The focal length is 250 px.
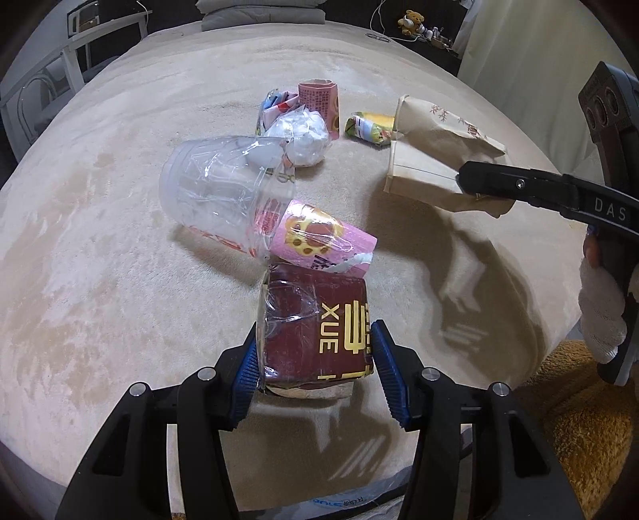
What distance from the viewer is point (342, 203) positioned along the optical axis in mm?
185

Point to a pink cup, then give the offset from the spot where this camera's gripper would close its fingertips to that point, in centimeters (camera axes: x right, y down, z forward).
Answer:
(319, 239), offset (-0.1, -5.2, 2.0)

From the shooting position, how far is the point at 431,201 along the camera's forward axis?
142 millimetres

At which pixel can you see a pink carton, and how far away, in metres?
(319,99), 0.179 metres

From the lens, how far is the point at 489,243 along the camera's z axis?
0.718 ft

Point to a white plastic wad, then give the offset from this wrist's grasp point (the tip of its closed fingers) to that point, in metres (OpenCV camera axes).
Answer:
(303, 137), offset (-0.013, -0.131, 0.034)

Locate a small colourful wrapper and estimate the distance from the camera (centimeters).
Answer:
[276,103], 18.4 centimeters

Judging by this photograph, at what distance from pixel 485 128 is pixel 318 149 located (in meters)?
0.495

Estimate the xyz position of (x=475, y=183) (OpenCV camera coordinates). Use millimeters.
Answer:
(90, -49, 118)

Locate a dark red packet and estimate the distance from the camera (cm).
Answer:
(315,324), 10.2 cm

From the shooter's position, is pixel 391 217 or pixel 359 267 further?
pixel 391 217

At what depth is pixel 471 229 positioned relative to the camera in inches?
8.61

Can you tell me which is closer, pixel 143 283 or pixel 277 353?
pixel 277 353

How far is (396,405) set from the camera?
2.82 inches

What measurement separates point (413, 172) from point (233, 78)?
330mm

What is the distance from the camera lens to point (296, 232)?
14.9 centimetres

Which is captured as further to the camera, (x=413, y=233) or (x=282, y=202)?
(x=413, y=233)

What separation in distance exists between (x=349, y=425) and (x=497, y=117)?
34.52 inches

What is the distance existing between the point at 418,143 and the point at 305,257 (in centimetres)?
10.0

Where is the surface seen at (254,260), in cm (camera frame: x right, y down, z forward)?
(-4.5, -0.5, 16.4)

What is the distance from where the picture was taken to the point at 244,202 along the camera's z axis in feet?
0.376

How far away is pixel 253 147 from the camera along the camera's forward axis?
4.75 inches

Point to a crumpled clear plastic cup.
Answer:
[215, 195]
